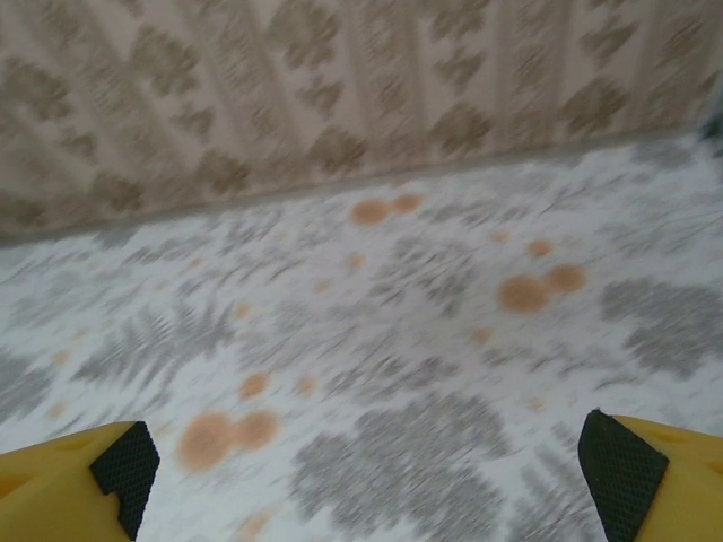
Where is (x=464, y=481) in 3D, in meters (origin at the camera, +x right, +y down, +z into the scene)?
(0.067, 0.141, 0.293)

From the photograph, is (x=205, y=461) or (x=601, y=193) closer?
(x=205, y=461)

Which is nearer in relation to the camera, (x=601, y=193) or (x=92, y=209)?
(x=601, y=193)

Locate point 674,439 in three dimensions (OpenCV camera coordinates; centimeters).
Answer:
(5.4, 3.0, 7.6)

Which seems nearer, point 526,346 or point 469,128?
point 526,346

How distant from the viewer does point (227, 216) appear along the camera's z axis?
514 mm

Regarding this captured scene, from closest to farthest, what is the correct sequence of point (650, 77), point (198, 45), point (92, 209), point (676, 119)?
point (198, 45), point (650, 77), point (676, 119), point (92, 209)

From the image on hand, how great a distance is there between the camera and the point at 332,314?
0.399 m

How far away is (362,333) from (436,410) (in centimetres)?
9.2

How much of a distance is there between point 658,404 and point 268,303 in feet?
1.062

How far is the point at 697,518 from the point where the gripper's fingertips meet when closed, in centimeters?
5.6

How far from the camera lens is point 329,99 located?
1.497 feet

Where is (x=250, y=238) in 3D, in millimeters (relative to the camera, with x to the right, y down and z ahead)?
(-125, -35, 482)

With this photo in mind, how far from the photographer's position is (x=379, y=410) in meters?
0.335

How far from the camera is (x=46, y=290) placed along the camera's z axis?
0.492 metres

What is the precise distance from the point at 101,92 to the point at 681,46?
0.579m

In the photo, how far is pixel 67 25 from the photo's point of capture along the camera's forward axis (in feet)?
1.299

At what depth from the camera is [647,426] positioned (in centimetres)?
8.4

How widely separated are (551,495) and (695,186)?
12.84 inches

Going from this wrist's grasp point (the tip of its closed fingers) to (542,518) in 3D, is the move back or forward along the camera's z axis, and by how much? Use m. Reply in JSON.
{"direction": "forward", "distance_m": 0.178}

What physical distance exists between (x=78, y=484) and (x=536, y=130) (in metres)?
0.519

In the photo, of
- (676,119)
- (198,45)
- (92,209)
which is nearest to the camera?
(198,45)

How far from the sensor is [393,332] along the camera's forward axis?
0.376 meters

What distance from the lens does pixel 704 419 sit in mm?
289

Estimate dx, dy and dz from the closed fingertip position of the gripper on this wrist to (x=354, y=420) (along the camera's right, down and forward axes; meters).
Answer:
(-0.009, 0.078, 0.241)

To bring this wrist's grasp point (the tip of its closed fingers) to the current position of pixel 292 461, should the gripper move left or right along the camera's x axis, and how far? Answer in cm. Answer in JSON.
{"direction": "left", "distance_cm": 5.5}

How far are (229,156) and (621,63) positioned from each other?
1.394 feet
